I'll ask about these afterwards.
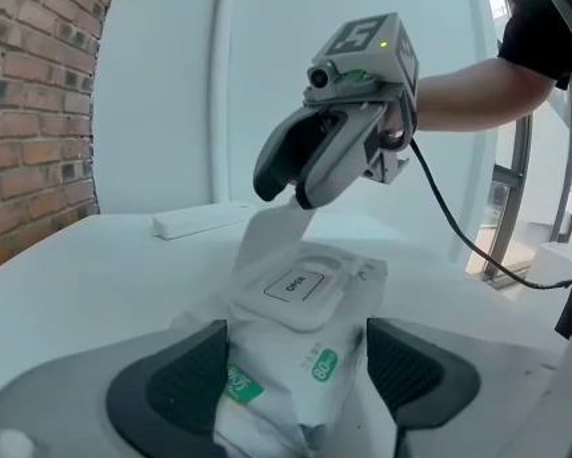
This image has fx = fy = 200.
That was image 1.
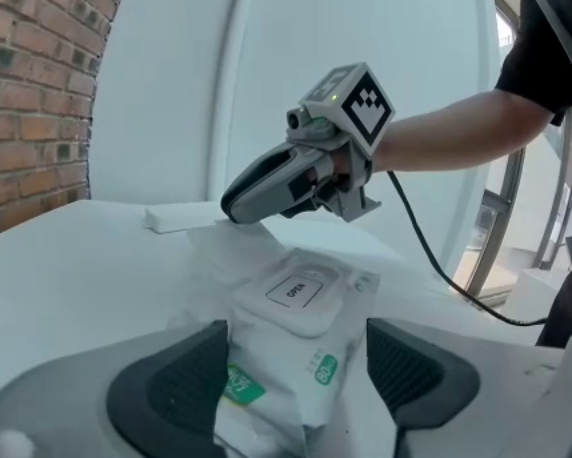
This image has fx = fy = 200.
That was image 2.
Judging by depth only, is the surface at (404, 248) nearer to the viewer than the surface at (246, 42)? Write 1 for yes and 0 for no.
0

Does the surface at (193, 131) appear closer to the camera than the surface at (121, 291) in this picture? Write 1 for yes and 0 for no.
0

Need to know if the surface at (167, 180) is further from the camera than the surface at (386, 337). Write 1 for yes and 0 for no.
1

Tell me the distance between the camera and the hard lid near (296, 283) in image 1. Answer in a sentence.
Along the camera's viewing axis, the hard lid near (296, 283) in image 1 is 10.8 cm out.

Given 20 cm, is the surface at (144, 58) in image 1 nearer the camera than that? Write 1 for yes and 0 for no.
0

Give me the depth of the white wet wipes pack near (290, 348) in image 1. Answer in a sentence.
From the lens, the white wet wipes pack near (290, 348) in image 1 is about 7.6 cm away.

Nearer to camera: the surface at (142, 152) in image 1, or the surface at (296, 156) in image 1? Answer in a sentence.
Comparing the surface at (142, 152) in image 1 and the surface at (296, 156) in image 1, the smaller distance from the camera belongs to the surface at (296, 156) in image 1.

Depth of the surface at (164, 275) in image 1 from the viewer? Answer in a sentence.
Along the camera's viewing axis, the surface at (164, 275) in image 1 is 23.5 cm out.

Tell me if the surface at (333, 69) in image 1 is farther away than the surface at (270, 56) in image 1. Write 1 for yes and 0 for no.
0

